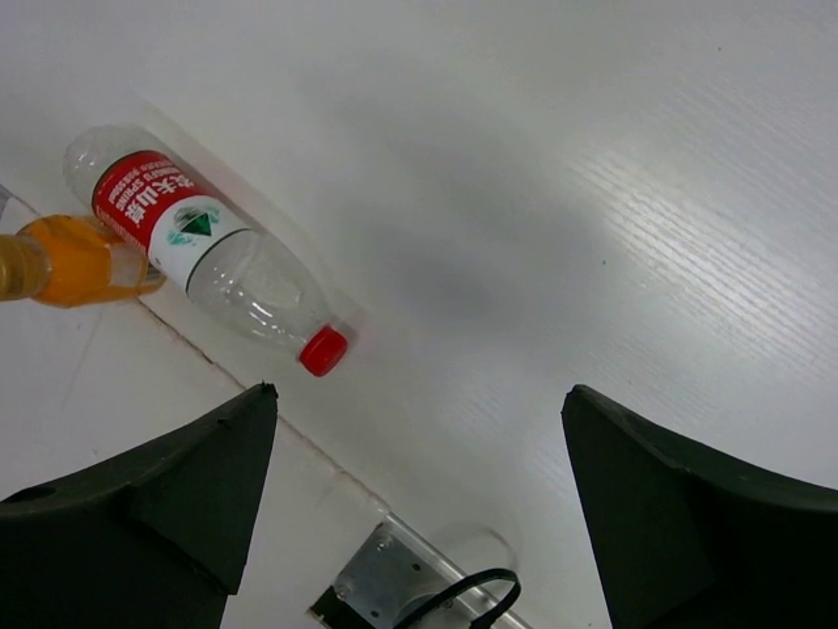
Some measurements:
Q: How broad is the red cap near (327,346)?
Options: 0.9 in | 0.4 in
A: 0.9 in
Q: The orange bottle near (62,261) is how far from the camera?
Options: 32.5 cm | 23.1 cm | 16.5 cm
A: 32.5 cm
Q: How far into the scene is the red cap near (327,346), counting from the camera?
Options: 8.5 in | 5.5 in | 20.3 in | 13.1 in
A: 13.1 in
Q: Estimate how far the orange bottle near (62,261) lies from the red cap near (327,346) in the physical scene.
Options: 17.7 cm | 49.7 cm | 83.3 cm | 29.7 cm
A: 17.7 cm
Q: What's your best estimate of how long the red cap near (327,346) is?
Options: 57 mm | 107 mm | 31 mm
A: 31 mm
